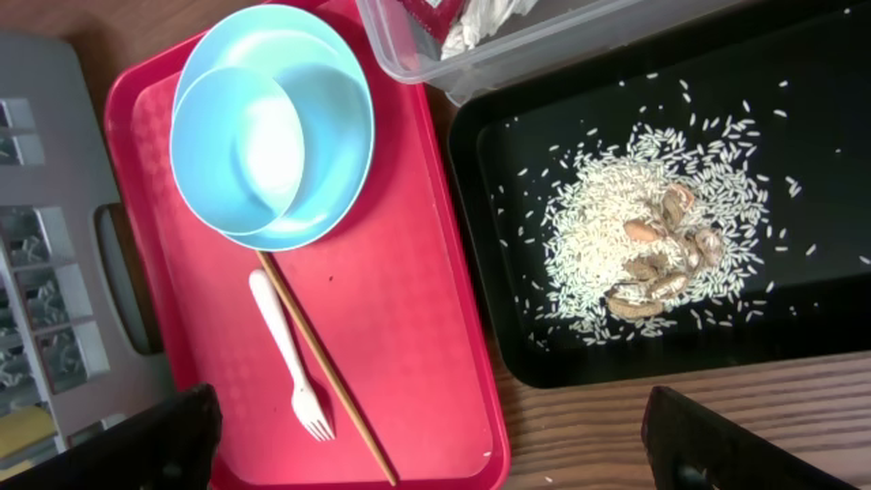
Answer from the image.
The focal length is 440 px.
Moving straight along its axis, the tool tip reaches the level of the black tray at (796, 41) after 19.9cm.
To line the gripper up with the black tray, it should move 20.2cm to the right and 7.3cm up.
